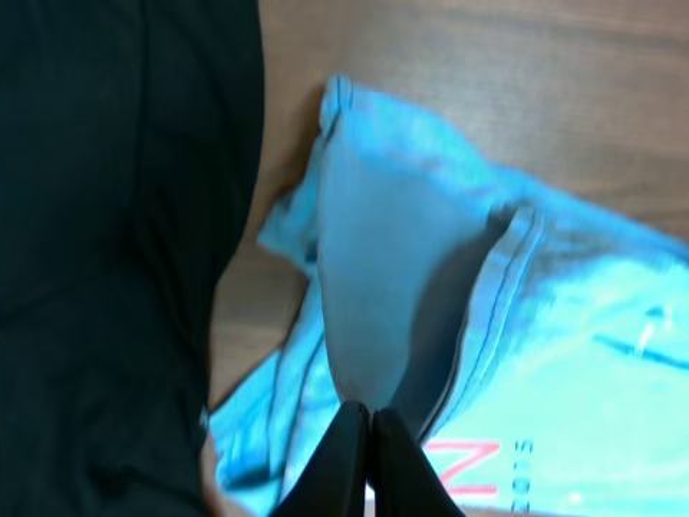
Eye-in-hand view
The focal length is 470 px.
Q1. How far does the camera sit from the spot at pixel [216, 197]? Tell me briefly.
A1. 28.5 cm from the camera.

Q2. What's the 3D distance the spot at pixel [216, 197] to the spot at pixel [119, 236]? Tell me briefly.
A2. Around 6.0 cm, point to point.

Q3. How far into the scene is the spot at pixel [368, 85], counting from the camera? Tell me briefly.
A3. 28.4 cm.

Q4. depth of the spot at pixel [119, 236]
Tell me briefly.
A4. About 28.3 cm from the camera.

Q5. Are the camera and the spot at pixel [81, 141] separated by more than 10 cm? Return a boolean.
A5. true

